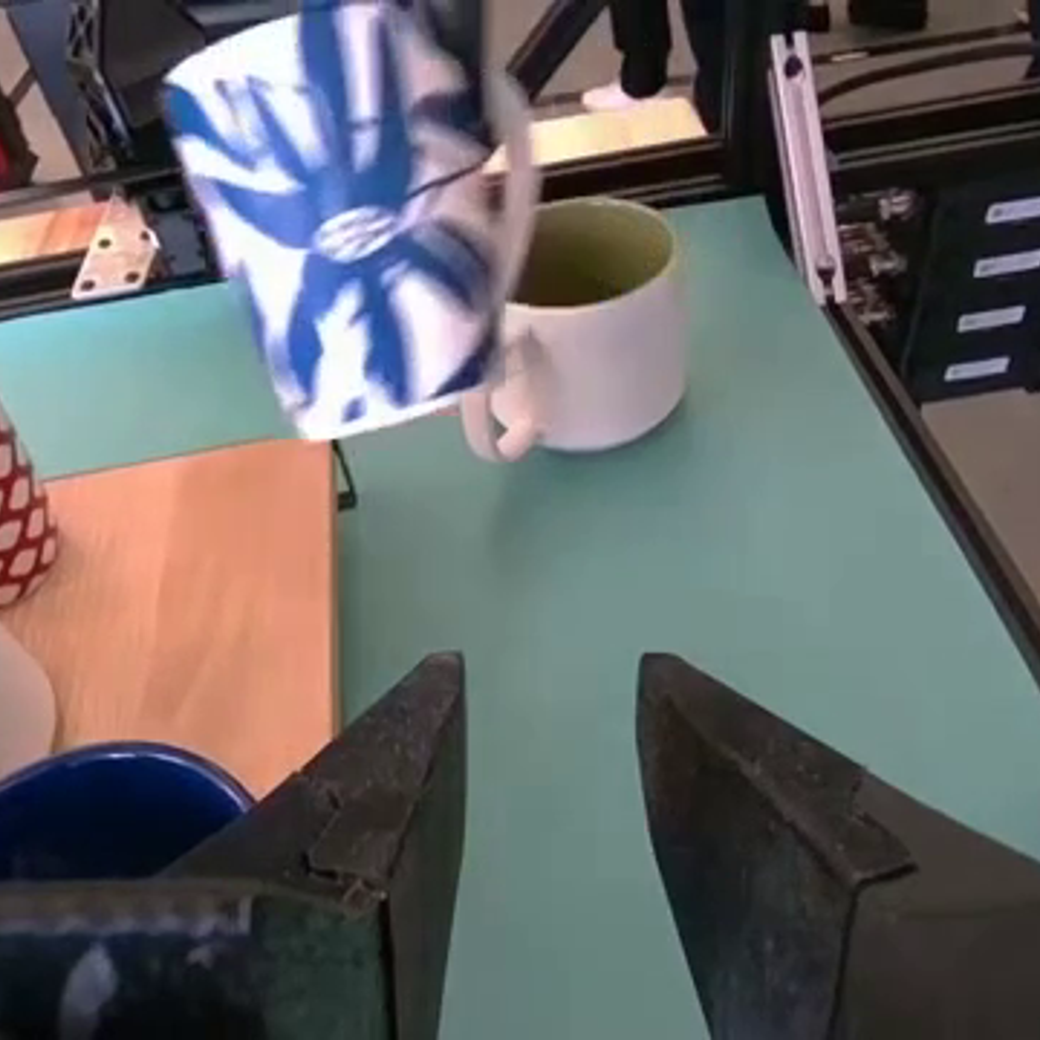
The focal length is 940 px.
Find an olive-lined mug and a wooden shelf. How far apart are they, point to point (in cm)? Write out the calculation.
Olive-lined mug: pixel (590, 319), depth ≈ 39.9 cm
Wooden shelf: pixel (186, 564), depth ≈ 38.7 cm
Offset across the image ≈ 19.8 cm
Depth offset = 39.9 - 38.7 = 1.2 cm
Distance = sqrt(offset across the image^2 + depth offset^2) = sqrt(19.8^2 + 1.2^2) = 19.8 cm
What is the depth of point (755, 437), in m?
0.451
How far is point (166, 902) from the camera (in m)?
0.035
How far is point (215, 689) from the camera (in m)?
0.341
